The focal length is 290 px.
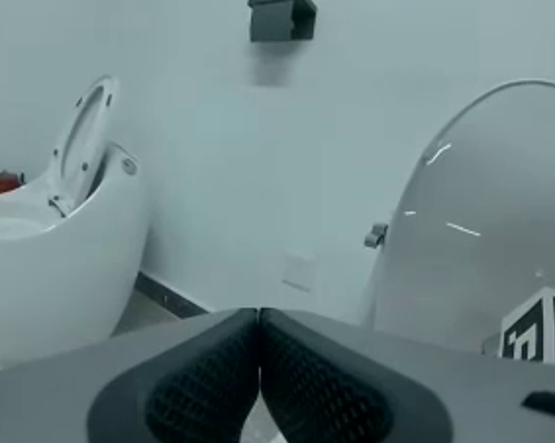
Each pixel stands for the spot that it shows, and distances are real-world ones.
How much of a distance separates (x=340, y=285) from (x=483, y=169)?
0.557m

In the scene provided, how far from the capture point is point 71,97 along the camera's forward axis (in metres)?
1.240

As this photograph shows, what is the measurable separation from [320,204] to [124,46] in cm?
123.3

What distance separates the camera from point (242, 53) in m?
0.890

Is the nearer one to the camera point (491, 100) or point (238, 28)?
point (491, 100)

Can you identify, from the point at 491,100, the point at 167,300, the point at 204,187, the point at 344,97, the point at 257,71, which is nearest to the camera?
the point at 491,100

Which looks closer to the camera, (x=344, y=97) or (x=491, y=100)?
(x=491, y=100)

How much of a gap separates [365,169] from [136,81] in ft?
3.539

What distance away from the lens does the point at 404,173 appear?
28.83 inches

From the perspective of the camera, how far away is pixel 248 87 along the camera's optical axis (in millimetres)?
898

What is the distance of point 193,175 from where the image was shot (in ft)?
3.459

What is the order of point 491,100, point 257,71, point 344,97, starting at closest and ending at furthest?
1. point 491,100
2. point 344,97
3. point 257,71

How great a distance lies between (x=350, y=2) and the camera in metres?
0.707

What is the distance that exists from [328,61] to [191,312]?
3.313 ft

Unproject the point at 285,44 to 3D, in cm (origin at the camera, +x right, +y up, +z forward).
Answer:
(3.0, 54.8, 81.5)

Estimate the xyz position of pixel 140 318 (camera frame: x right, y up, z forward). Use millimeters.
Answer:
(-526, -394, 1097)

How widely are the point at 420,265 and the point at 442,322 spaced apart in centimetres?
8.7

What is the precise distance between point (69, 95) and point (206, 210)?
3.368 ft

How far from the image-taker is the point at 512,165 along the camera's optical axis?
0.354 m

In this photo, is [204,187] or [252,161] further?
[204,187]

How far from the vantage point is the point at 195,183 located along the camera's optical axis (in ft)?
3.455

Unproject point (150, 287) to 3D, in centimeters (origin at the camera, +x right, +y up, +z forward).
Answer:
(-54.0, -29.6, 122.4)

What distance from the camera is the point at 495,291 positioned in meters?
0.369
